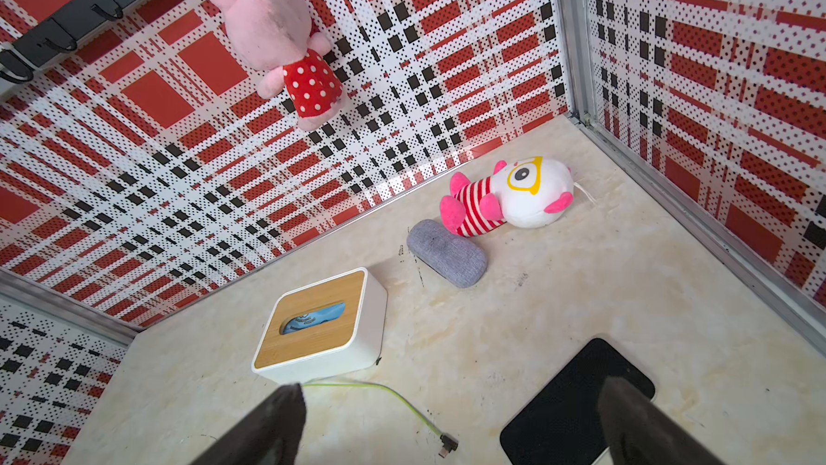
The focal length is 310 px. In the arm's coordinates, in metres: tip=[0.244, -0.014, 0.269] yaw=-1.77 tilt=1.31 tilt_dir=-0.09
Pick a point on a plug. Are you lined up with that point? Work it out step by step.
Plug: pixel (448, 445)
Where the gripper would land if lowered straight down: below the image
Gap right in the image ~ -0.110 m
Gap up in the image ~ 0.063 m
Image right, in the arm's axes = (cos(yaw), sin(yaw)) = (cos(-1.77), sin(-1.77)) = (-0.198, -0.980)
Image up, in the arm's axes = (-sin(yaw), cos(yaw)) = (0.980, -0.198)
Move = gap right * image right + gap up * image up = -0.110 * (-0.198, -0.980) + 0.063 * (0.980, -0.198) = (0.084, 0.095) m
Goal = tip + move = (0.244, -0.014) + (0.084, 0.095) = (0.328, 0.081) m
Length of the move = sqrt(0.084**2 + 0.095**2) = 0.127 m
Lined up (within 0.02 m)? 0.127 >= 0.02, so no
